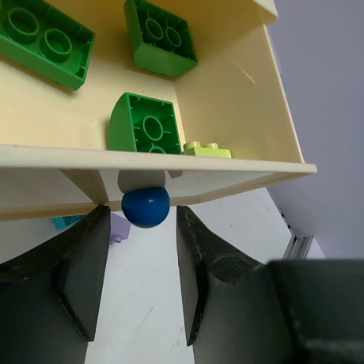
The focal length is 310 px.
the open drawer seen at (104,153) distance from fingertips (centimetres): 7.7
